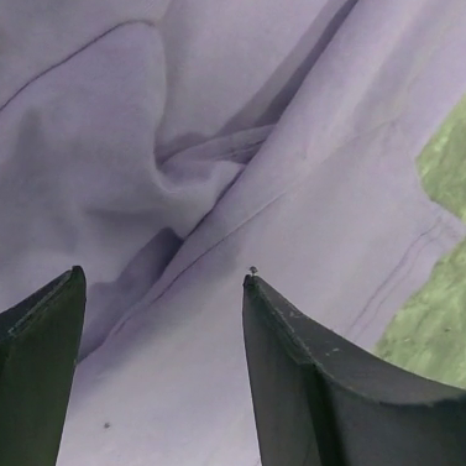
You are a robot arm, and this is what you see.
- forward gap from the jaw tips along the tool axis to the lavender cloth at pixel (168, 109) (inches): 2
